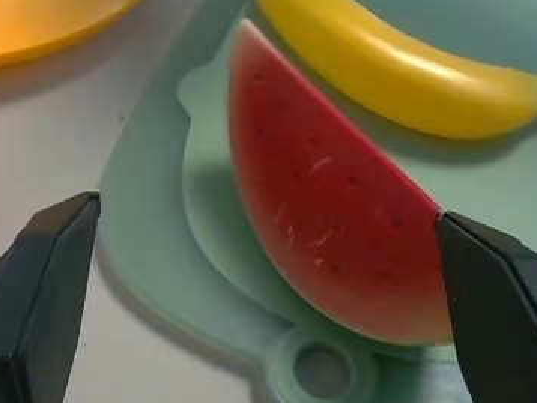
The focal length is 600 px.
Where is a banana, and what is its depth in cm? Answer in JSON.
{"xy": [423, 87], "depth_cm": 23.9}
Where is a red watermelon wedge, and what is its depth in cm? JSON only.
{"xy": [343, 223], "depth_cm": 17.1}
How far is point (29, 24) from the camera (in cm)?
30.1
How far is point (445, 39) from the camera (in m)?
0.290
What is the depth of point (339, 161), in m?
0.171
